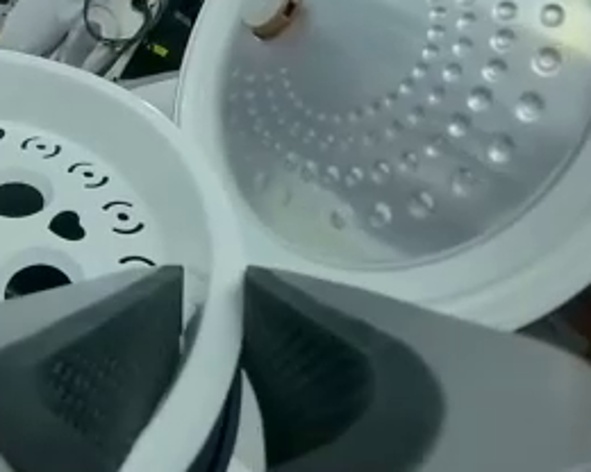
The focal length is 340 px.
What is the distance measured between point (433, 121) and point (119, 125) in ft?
0.454

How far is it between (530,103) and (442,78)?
0.115ft

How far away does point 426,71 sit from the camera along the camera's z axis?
0.128 metres

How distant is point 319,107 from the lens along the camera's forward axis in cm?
16.3

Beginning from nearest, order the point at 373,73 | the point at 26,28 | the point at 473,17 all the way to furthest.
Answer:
1. the point at 473,17
2. the point at 373,73
3. the point at 26,28

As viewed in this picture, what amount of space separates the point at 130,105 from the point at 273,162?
3.20 inches

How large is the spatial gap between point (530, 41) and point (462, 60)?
26 mm

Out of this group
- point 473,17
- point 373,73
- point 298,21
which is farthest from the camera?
point 298,21

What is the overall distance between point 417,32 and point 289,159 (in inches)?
3.41

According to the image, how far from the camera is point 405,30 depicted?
0.132 metres

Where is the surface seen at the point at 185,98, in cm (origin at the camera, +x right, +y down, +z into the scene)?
(-7.6, -9.3, 21.8)

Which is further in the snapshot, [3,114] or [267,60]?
[267,60]

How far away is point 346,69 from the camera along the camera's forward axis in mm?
152

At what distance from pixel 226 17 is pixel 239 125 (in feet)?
0.291

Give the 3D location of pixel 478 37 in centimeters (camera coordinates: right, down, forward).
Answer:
(7.4, -6.8, 11.4)

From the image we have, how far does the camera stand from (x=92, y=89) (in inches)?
5.49

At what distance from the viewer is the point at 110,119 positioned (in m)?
0.144

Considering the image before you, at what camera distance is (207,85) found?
216 millimetres

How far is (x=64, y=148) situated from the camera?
0.482 feet

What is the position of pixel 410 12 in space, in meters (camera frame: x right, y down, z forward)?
(0.055, -0.092, 0.129)

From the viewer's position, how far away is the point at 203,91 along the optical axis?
0.217 m

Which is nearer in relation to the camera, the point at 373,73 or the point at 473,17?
the point at 473,17

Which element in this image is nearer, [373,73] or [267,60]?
[373,73]
